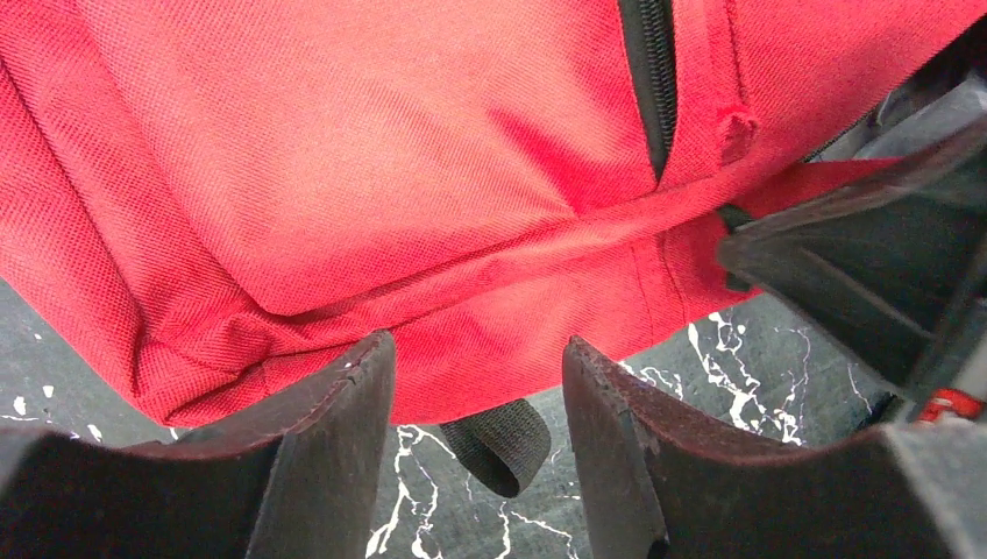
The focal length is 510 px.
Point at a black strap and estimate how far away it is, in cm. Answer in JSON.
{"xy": [498, 439], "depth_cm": 21.1}
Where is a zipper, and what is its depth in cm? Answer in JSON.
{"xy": [643, 28], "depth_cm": 15.7}
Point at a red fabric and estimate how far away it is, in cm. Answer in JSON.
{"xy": [306, 174], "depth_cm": 15.3}
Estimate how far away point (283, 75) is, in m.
0.15
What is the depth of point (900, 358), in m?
0.15
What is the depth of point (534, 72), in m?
0.16
